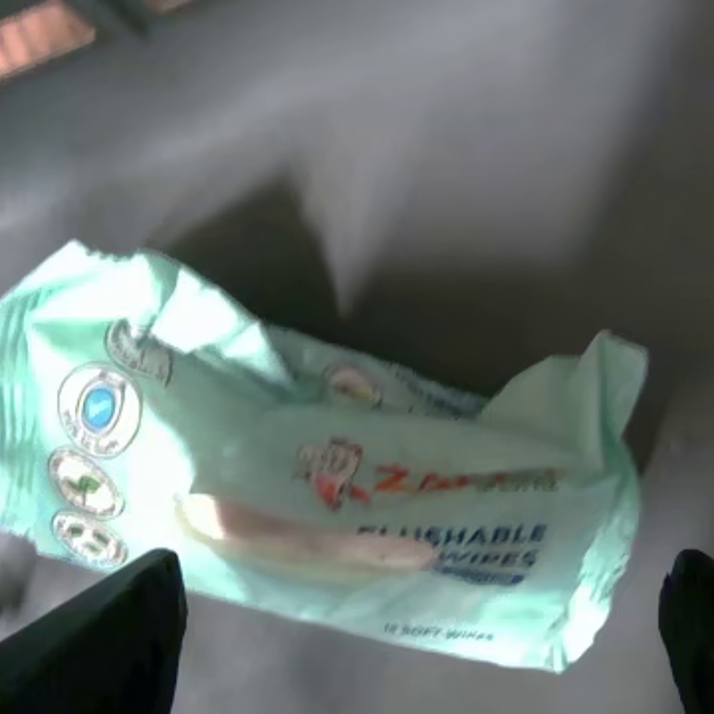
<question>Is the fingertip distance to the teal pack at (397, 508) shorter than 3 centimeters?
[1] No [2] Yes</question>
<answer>[2] Yes</answer>
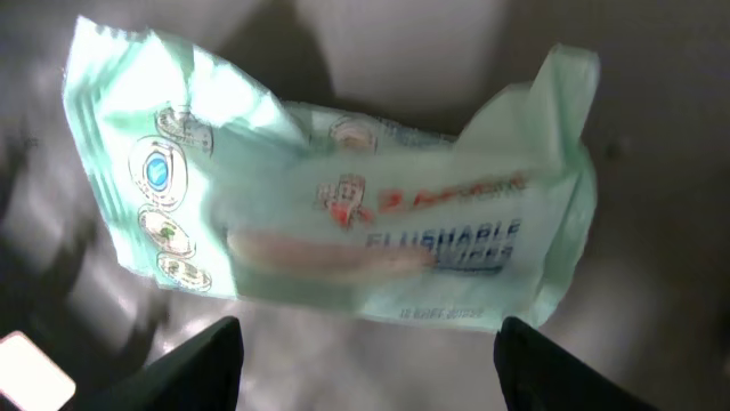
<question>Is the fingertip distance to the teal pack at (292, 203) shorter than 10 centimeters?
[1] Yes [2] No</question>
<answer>[1] Yes</answer>
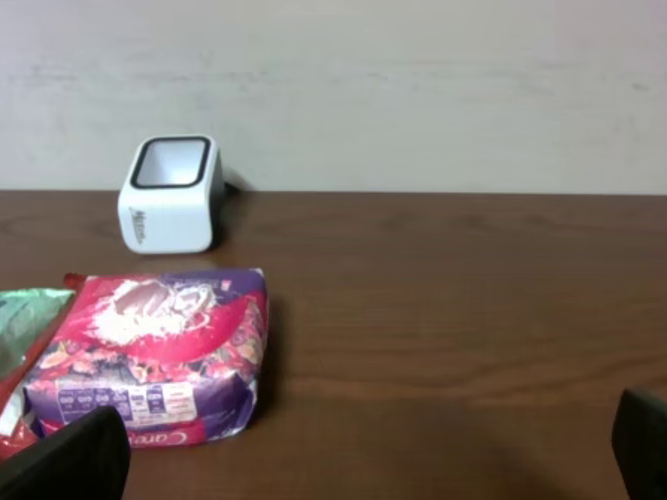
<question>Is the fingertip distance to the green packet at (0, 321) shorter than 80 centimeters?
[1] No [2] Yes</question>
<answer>[2] Yes</answer>
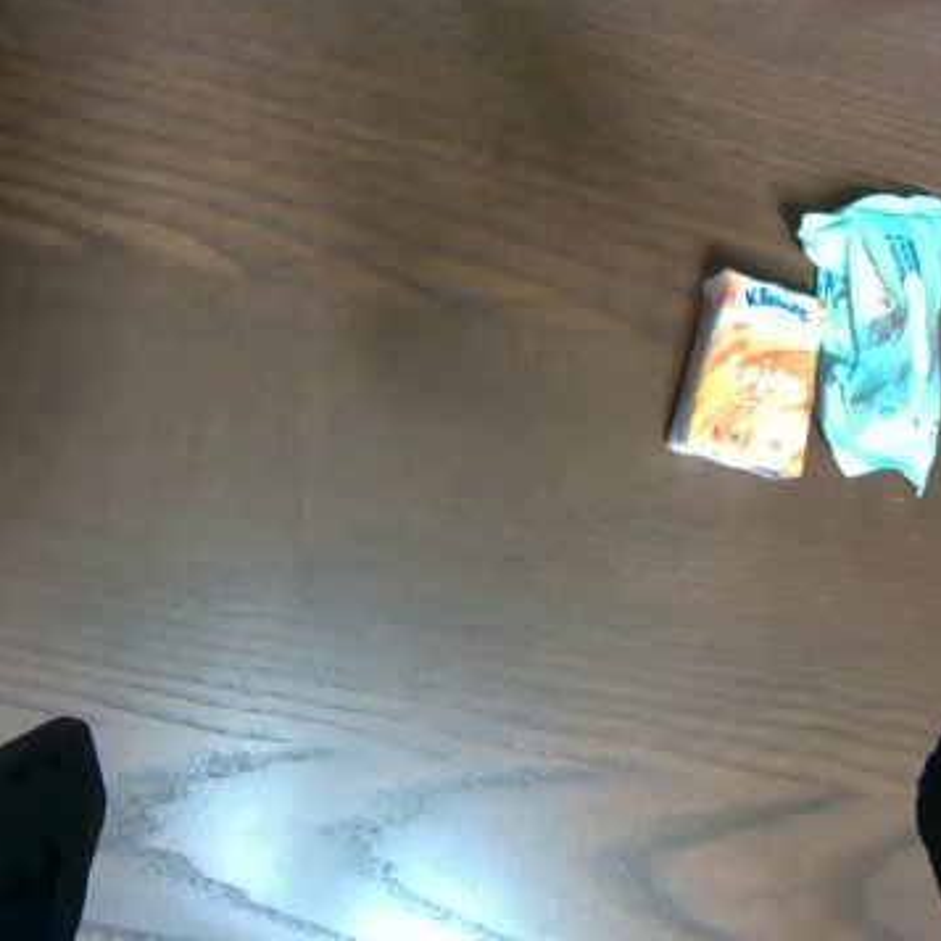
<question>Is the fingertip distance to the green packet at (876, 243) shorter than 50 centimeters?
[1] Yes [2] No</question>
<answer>[1] Yes</answer>
